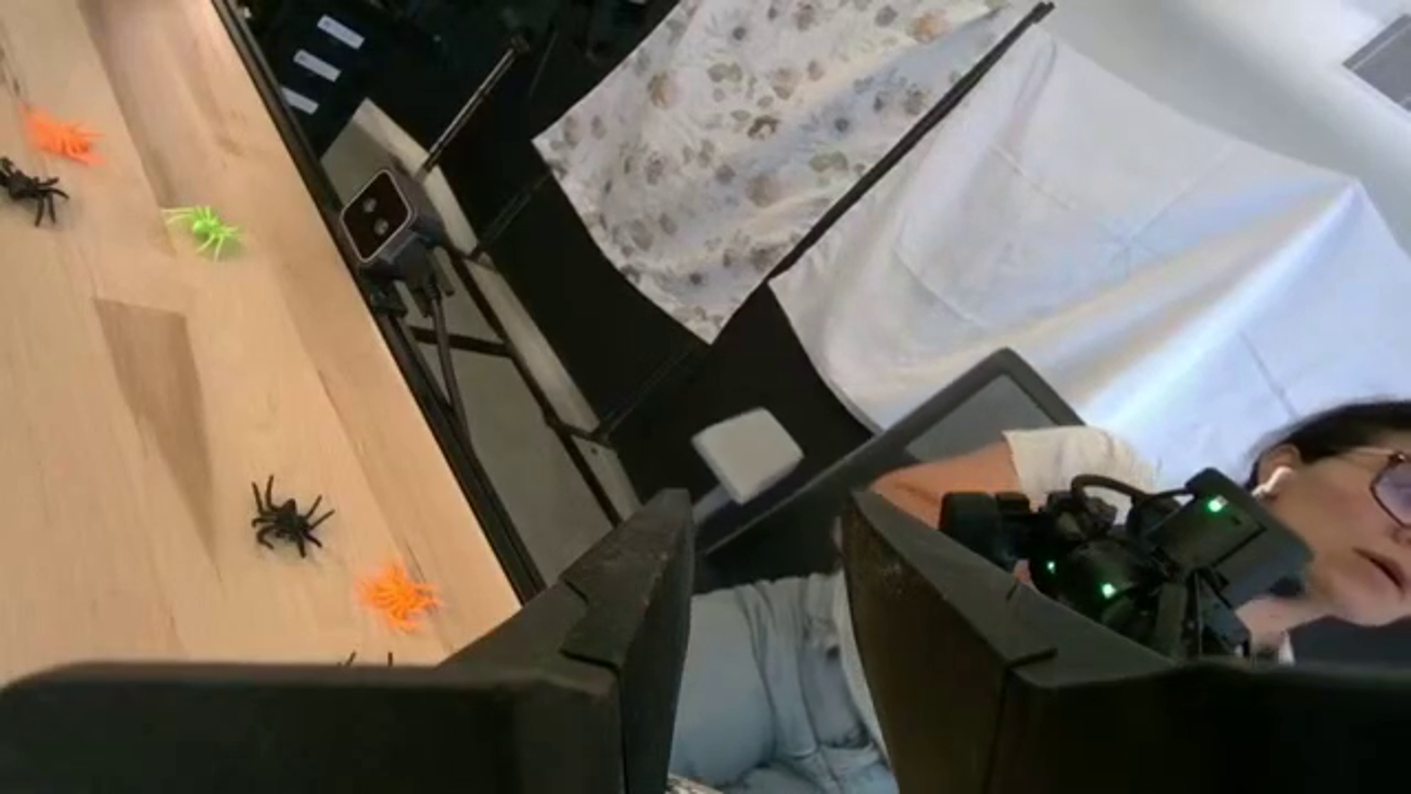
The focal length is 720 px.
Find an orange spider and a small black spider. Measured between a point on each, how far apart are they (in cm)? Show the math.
Orange spider: pixel (400, 596), depth ≈ 28.0 cm
Small black spider: pixel (276, 519), depth ≈ 26.2 cm
Gap in the image plane ≈ 5.0 cm
Depth gap = 28.0 - 26.2 = 1.8 cm
Straight-line distance = sqrt(gap in the image plane^2 + depth gap^2) = sqrt(5.0^2 + 1.8^2) = 5.3 cm
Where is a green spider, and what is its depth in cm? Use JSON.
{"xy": [212, 232], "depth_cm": 33.8}
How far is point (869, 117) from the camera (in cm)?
214.3
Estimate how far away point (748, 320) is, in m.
2.19
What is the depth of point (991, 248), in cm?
174.5
